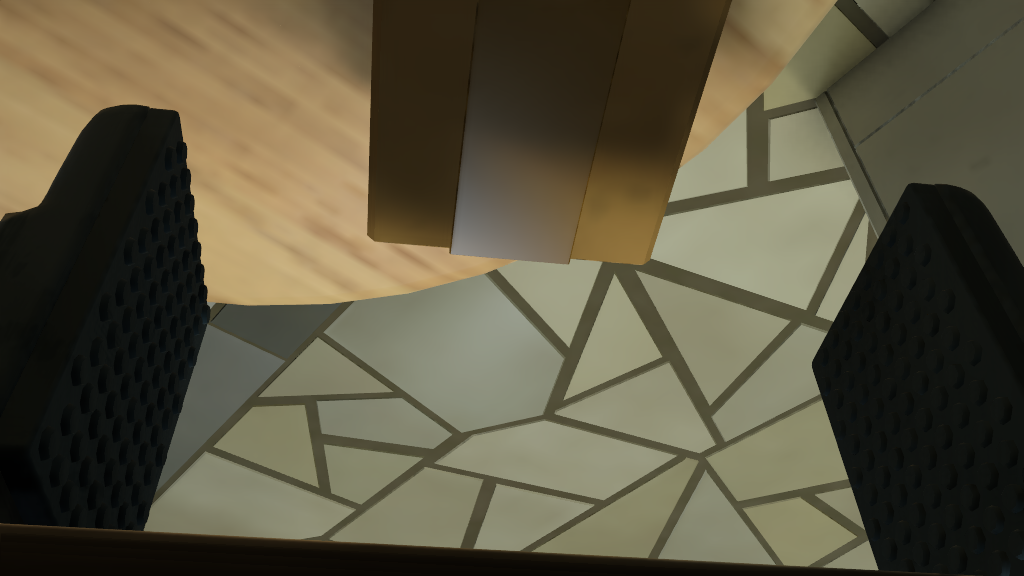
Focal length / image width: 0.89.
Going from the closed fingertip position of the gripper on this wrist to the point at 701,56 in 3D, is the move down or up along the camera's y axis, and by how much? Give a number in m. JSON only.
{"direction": "up", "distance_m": 0.033}

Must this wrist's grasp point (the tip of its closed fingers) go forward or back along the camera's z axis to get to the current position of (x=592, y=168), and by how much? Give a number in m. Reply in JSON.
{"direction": "forward", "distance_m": 0.035}

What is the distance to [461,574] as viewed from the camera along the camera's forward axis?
65 millimetres

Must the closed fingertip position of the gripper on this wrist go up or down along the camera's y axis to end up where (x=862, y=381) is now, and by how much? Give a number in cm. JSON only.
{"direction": "down", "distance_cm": 1.8}

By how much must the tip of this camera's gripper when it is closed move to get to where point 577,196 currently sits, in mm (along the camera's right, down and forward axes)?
(9, -12, 39)

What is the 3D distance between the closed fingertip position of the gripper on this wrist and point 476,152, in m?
0.04

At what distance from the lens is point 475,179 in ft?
0.55

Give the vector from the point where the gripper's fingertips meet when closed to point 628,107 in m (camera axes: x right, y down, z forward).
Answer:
(0.016, -0.026, 0.026)

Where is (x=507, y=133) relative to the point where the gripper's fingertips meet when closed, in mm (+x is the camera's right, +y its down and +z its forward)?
(-4, -22, 29)

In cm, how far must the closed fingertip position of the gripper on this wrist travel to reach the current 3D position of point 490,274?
73.3

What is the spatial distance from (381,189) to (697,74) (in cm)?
6.0

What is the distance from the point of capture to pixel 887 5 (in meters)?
0.68

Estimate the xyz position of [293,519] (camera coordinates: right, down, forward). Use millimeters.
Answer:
(-276, 292, 1152)

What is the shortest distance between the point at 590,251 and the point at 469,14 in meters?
0.06

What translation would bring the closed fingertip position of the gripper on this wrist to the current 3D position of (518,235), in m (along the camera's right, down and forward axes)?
(-0.002, -0.005, 0.045)

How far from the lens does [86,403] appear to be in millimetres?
88

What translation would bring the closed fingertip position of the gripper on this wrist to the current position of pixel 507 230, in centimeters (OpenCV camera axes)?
(-0.5, -0.6, 4.4)

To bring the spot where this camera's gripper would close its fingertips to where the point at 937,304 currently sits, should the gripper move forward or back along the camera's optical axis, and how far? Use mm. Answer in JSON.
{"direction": "back", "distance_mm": 18}

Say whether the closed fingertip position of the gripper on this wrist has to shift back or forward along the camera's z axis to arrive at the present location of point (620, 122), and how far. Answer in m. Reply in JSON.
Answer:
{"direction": "forward", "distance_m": 0.028}
